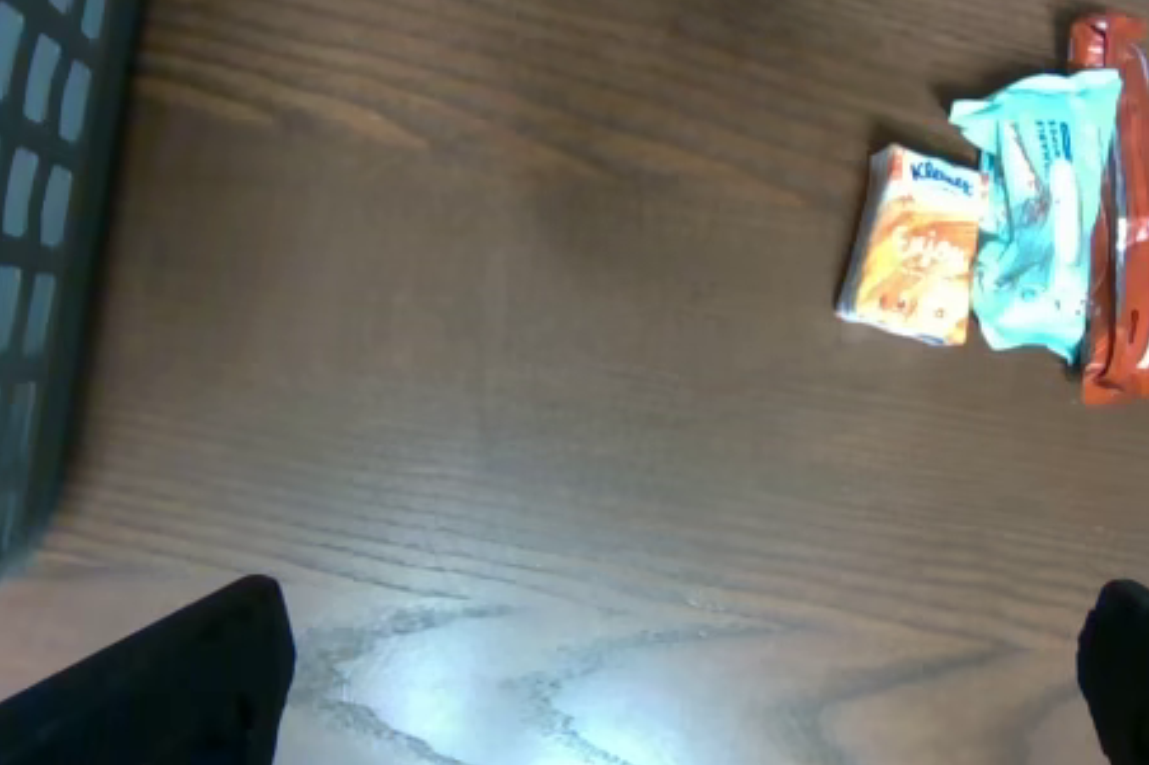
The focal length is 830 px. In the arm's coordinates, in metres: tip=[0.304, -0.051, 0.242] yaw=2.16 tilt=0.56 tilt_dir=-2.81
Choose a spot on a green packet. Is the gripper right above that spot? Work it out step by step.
Green packet: pixel (1038, 128)
Spot straight below the gripper: (583, 466)
Error right in the image ≈ 0.180 m
Error up in the image ≈ 0.140 m
Image right, in the arm's axes = (cos(yaw), sin(yaw)) = (cos(2.16), sin(2.16)) = (-0.556, 0.831)
Image up, in the arm's axes = (-sin(yaw), cos(yaw)) = (-0.831, -0.556)
Move = error right · image right + error up · image up = 0.180 · (-0.556, 0.831) + 0.140 · (-0.831, -0.556) = (-0.216, 0.072) m
Target = tip + move = (0.304, -0.051) + (-0.216, 0.072) = (0.088, 0.021) m
Length of the move = √((-0.216)² + 0.072²) = 0.228 m
Lined up (within 0.02 m)? 0.228 ≥ 0.02, so no
